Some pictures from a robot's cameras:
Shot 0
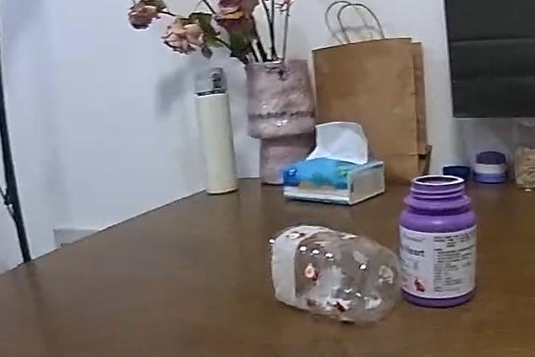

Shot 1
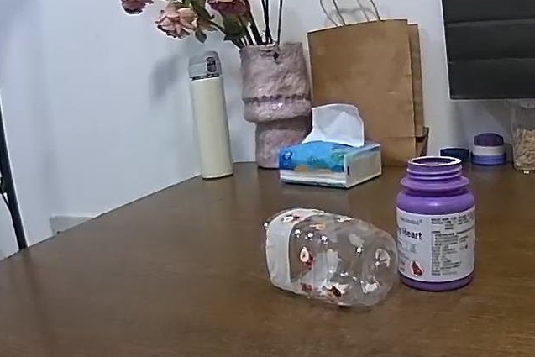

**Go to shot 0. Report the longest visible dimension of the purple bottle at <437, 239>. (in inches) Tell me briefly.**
4.1 inches or so.

